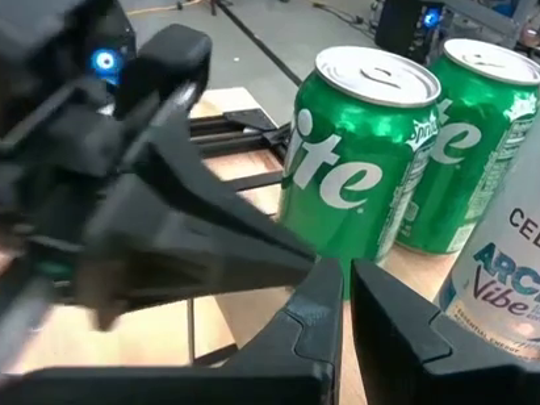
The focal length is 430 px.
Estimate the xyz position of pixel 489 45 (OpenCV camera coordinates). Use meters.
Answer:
(0.126, -0.091, 0.234)

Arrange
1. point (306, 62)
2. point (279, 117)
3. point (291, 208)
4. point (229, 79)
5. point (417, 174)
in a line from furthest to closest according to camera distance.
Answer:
point (306, 62), point (229, 79), point (279, 117), point (291, 208), point (417, 174)

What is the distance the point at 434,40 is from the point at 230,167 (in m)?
3.14

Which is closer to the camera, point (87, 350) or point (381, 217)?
point (381, 217)

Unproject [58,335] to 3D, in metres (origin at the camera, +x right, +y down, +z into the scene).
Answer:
(-0.172, 0.109, 0.367)

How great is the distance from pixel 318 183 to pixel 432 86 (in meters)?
0.07

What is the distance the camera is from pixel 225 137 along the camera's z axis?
0.60 metres

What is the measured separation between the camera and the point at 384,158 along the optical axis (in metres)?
0.18

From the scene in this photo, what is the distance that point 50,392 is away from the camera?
36 millimetres

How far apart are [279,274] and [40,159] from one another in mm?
87

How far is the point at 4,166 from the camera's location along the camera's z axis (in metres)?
0.13

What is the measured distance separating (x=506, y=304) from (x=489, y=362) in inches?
4.85

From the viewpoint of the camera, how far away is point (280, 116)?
240.0cm

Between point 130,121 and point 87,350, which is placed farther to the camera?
point 87,350

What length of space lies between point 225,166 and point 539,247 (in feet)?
1.51

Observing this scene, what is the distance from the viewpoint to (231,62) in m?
2.86

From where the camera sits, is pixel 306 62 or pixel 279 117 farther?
pixel 306 62

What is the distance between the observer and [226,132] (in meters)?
0.62

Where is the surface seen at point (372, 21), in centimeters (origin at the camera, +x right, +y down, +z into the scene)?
(93.7, -164.5, 382.0)

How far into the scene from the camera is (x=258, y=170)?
572 mm

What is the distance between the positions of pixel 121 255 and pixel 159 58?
0.290 ft

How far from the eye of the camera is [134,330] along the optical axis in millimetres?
376

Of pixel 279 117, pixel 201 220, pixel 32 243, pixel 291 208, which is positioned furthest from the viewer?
pixel 279 117
